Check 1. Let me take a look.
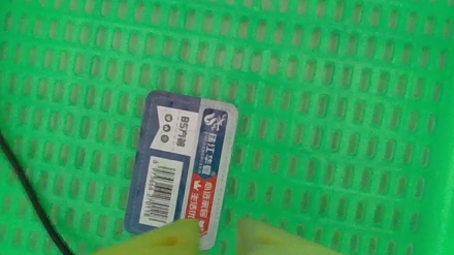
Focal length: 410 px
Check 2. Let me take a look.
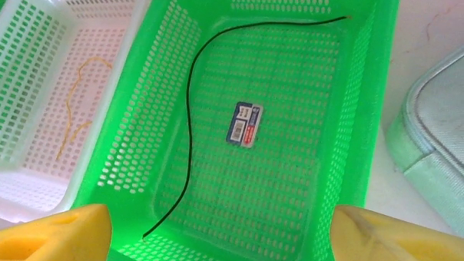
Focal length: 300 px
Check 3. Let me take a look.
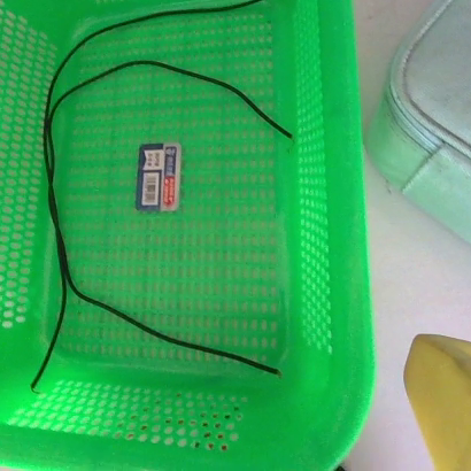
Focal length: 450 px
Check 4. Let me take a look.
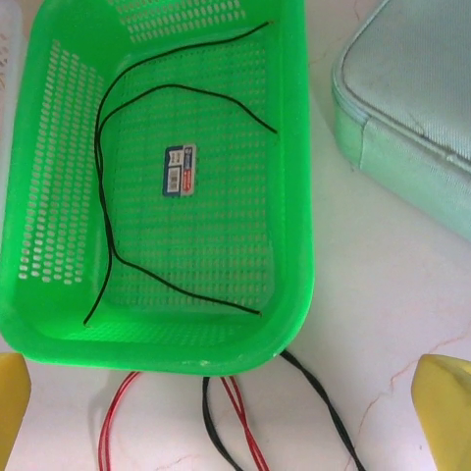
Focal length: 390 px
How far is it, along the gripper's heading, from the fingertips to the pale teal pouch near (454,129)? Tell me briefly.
17.8cm from the fingertips.
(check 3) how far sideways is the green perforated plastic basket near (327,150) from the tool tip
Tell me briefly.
Estimate: 7.9cm to the right.
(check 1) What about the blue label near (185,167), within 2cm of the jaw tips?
no
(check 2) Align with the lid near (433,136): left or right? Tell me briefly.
Pretty sure it's right.
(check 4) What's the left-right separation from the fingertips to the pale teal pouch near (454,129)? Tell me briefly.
It's 14.7cm to the right.
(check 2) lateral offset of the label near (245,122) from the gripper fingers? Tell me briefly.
3.1cm to the right to line up with the label near (245,122).
